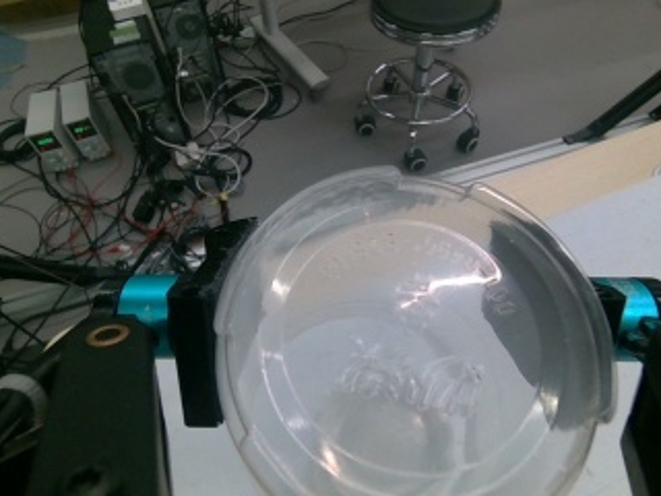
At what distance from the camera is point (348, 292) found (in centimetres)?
8.3

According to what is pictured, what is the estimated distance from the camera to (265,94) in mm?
1600

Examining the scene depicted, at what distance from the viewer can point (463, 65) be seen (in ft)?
5.393

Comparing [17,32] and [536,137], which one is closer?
[536,137]

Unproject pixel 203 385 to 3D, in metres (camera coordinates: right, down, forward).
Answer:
(-0.023, 0.025, 0.080)

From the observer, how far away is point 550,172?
48.7 centimetres

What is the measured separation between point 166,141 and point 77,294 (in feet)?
1.673

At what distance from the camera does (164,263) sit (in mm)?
1216

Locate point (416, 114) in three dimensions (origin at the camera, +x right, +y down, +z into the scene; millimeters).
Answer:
(258, -401, 1346)

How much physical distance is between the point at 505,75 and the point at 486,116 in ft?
0.823

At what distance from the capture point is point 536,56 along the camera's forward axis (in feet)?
5.466

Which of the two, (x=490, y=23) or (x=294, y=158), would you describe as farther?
(x=294, y=158)

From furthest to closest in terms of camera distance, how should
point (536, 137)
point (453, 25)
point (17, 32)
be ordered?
point (17, 32), point (536, 137), point (453, 25)

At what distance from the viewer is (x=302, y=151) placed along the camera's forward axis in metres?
1.445

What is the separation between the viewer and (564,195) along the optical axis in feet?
1.537

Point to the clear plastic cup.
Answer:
(407,342)

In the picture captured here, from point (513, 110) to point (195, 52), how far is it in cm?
105.6

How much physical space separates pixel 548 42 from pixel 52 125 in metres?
1.759
